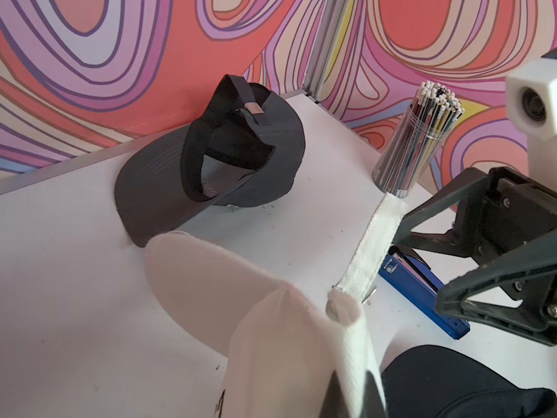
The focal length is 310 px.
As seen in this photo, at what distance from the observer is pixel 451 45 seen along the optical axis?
1.771ft

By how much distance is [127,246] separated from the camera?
0.408 m

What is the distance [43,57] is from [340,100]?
549 mm

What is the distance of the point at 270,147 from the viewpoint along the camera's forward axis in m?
0.374

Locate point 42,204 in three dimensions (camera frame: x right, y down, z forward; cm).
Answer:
(-25.5, -0.4, 42.3)

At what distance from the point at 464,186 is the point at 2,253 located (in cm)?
43.6

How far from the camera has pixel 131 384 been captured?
1.048 feet

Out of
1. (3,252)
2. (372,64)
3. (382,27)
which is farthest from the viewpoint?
(372,64)

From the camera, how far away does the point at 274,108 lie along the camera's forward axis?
429 mm

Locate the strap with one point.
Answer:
[376, 246]

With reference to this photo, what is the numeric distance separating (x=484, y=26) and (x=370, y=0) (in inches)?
9.26

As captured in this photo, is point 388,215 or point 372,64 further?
point 372,64

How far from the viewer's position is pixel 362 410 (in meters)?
0.066

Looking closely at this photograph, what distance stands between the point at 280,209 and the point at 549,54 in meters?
0.388

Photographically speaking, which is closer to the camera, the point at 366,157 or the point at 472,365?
the point at 472,365

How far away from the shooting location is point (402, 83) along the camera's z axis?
0.637 meters

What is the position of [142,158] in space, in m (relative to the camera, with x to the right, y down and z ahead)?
(-0.169, -0.062, 0.464)

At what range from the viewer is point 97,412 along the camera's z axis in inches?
11.95
